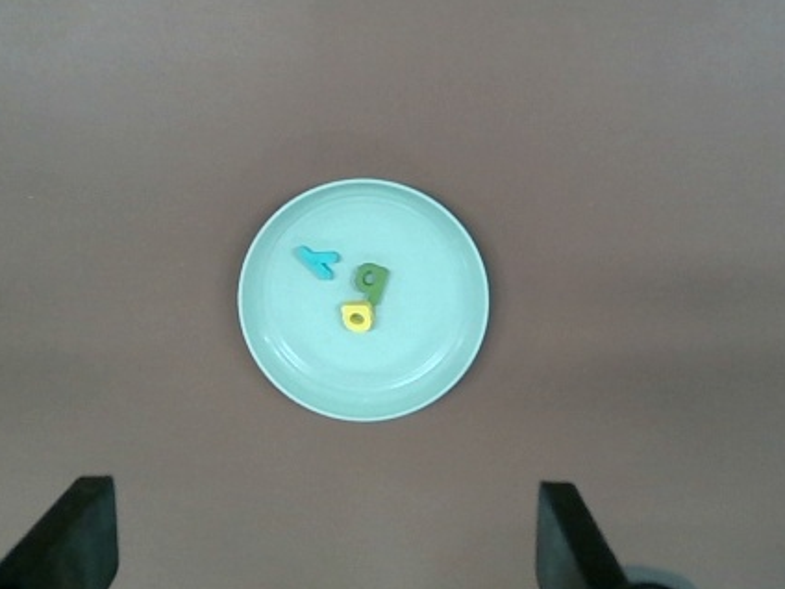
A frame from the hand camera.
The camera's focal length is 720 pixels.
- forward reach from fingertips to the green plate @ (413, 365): 42.0 cm.
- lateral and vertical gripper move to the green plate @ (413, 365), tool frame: Right by 4.2 cm / down by 9.6 cm.
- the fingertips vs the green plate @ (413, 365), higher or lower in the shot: Lower.
